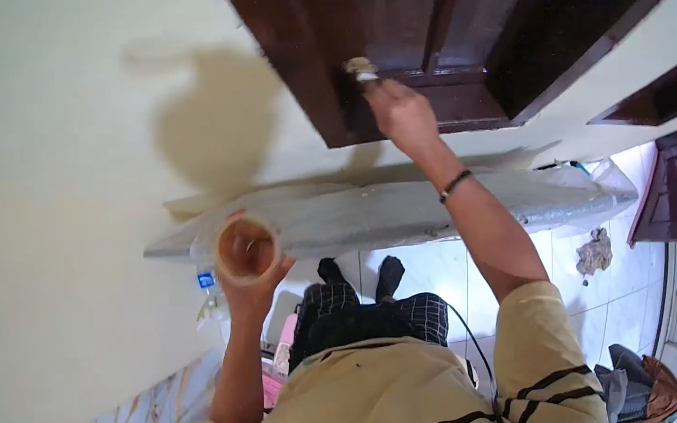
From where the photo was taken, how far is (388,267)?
1221mm

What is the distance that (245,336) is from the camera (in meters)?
0.316

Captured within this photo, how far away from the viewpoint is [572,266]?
1062 mm

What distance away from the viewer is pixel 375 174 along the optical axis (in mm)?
836

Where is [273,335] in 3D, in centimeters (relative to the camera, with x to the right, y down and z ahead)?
(-29.6, 56.7, 120.5)

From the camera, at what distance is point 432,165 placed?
0.368 meters

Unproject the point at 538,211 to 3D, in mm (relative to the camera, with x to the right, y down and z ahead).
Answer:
(385, 2, 461)

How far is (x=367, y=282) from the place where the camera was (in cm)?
122.2

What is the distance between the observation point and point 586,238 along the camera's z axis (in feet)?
3.376

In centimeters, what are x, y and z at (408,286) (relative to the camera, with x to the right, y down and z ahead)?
(29.9, 32.0, 118.6)

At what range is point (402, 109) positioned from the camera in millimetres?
345

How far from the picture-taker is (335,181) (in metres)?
0.821
